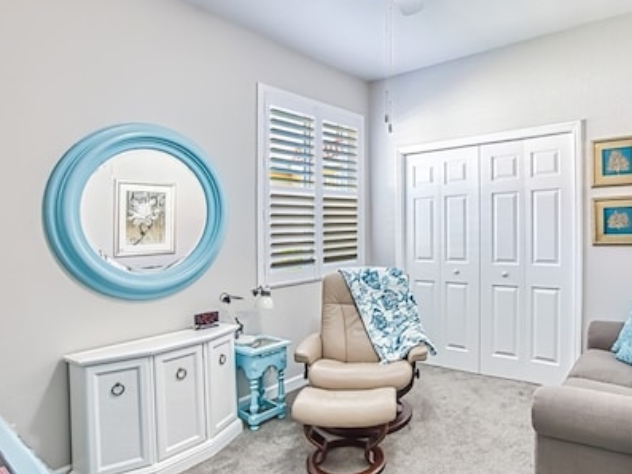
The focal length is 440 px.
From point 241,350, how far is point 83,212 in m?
1.26

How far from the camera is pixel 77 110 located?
104 inches

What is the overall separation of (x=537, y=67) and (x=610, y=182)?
1117mm

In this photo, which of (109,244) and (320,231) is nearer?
(109,244)

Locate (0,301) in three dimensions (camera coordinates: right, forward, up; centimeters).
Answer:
(-148, 240, -31)

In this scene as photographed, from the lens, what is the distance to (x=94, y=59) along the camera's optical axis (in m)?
2.70

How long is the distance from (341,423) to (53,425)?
4.88 ft

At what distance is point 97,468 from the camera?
2397 mm

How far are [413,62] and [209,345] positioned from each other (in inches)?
118

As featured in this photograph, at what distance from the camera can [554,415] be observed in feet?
5.64

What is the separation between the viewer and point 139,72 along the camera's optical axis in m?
2.87

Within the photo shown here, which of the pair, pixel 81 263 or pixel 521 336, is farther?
pixel 521 336

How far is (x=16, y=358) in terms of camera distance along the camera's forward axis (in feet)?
7.96

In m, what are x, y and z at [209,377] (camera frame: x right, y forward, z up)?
(-0.61, 2.78, -0.85)

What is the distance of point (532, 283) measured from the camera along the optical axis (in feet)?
11.2

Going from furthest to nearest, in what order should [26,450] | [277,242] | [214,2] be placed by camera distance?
1. [277,242]
2. [214,2]
3. [26,450]

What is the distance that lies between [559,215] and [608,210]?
0.36 m

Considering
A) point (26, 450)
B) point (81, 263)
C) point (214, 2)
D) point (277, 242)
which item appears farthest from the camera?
point (277, 242)

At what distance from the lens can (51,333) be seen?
253 cm

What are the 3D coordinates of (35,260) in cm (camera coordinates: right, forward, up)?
(-138, 250, -12)

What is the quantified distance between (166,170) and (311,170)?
1.31m

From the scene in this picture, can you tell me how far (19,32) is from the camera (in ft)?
8.12

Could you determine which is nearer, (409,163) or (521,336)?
(521,336)
